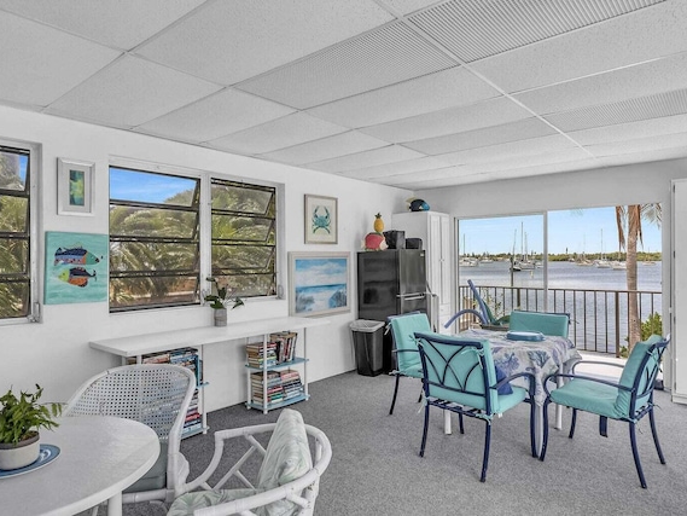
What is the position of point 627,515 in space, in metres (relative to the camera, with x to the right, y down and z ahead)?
(1.58, 1.44, 2.55)

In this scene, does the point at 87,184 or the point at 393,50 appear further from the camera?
the point at 87,184

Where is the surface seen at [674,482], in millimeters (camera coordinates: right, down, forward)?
(2114, 1437, 2935)

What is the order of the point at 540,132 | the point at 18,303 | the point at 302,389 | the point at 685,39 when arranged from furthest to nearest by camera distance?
the point at 302,389 → the point at 540,132 → the point at 18,303 → the point at 685,39

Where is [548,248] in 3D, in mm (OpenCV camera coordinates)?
(2658, -125, 5907)

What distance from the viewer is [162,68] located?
2448 mm

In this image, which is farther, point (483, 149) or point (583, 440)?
point (483, 149)

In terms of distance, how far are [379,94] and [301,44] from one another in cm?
83

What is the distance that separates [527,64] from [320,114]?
1413 millimetres

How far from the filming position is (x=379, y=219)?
5.93 meters

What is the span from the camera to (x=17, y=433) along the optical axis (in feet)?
4.82

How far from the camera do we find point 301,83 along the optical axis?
270cm

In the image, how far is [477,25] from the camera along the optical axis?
207cm

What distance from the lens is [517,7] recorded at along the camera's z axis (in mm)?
1916

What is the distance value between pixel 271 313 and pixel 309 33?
3.25 m

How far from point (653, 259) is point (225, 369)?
653 cm

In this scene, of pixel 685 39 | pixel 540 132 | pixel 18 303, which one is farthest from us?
pixel 540 132

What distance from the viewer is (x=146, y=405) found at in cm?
244

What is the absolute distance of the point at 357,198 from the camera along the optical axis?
6.01m

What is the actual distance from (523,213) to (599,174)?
3.21 feet

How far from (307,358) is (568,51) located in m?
3.76

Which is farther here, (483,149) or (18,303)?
(483,149)

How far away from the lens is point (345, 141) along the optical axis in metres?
4.04
